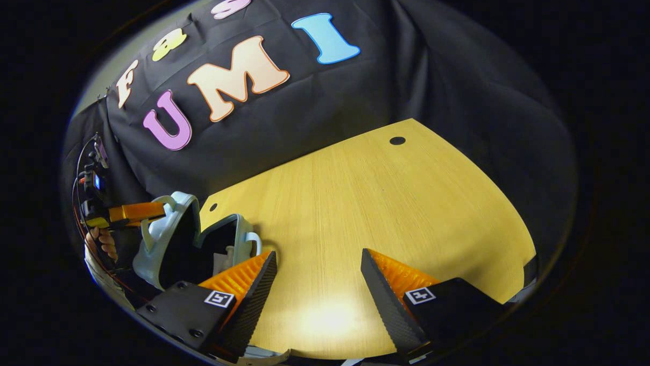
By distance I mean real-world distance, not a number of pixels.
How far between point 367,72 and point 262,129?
0.50 meters

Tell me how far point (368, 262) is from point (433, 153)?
45.1 cm

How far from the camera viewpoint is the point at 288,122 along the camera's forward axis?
63.9 centimetres

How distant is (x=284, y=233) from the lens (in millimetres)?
436

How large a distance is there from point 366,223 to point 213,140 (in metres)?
0.72

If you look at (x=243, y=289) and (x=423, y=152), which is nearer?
(x=243, y=289)

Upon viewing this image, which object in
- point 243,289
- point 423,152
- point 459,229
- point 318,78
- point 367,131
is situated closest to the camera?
point 243,289

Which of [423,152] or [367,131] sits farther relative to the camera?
[367,131]

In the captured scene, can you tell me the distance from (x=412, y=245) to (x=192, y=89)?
96.1 cm

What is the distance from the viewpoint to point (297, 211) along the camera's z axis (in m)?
0.48

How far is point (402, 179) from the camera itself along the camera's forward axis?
0.42m

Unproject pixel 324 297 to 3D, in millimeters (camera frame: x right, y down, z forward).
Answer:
(1, 247, 262)

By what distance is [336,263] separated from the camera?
1.038ft

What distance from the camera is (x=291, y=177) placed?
63.9 centimetres

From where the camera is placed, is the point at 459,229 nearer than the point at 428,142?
Yes

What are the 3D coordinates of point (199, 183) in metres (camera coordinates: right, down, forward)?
(-0.686, 0.004, 0.765)

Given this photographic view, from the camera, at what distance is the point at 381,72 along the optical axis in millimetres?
526

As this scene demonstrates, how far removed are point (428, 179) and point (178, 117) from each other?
0.99m

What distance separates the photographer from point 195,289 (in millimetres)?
58

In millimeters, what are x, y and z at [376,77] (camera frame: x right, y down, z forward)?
(208, -469, 541)

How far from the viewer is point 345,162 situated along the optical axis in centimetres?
57.9

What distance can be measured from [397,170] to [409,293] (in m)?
0.42

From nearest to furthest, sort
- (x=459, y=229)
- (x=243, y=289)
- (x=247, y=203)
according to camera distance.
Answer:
(x=243, y=289) < (x=459, y=229) < (x=247, y=203)
